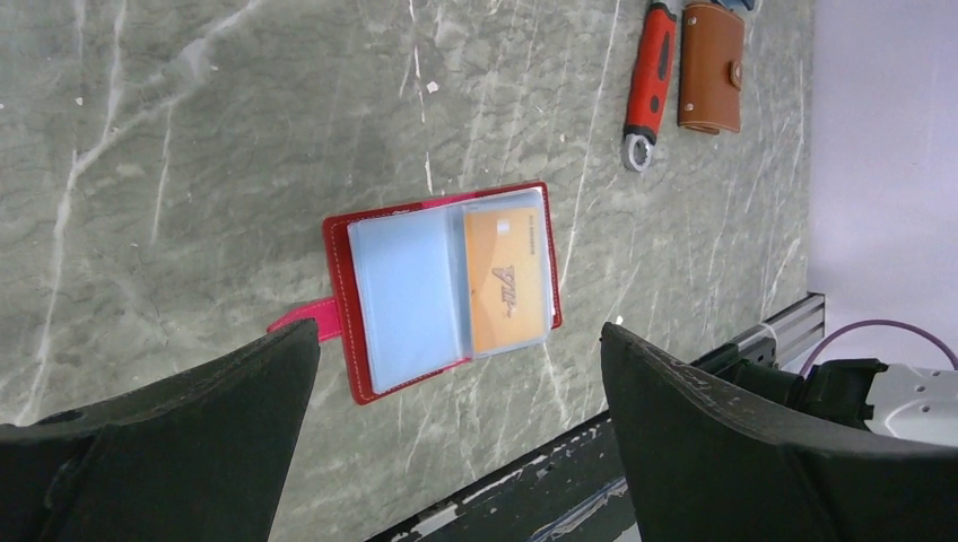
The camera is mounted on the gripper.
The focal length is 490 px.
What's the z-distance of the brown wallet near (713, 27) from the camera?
42.5 centimetres

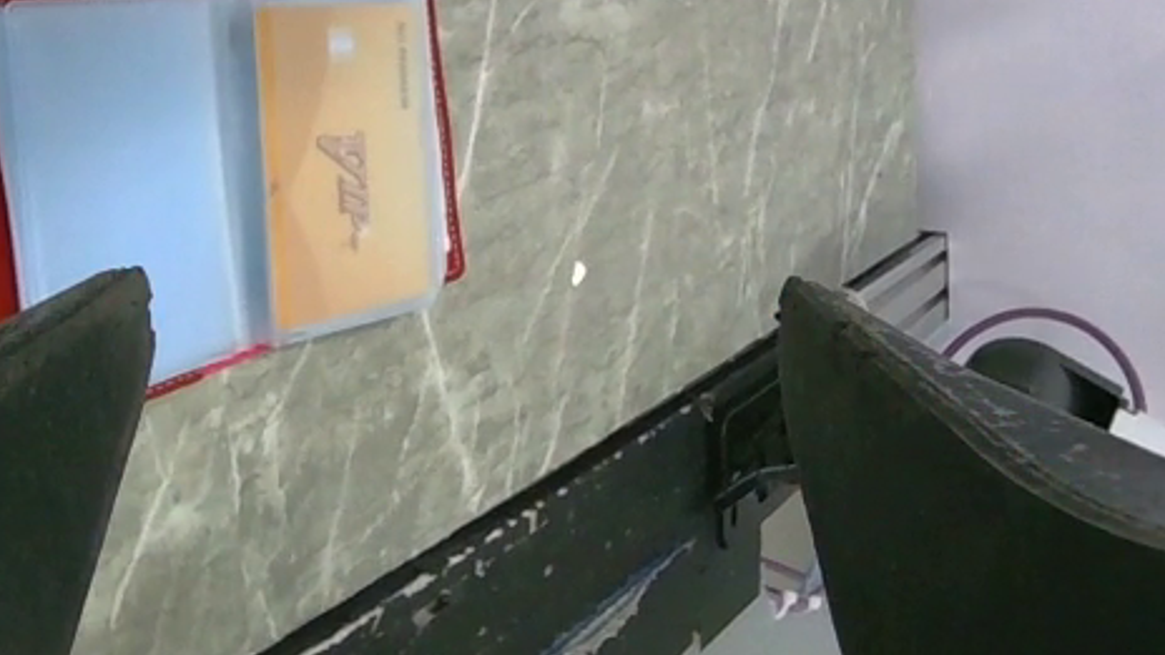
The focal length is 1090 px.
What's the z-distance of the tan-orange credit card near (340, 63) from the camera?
29.6 centimetres

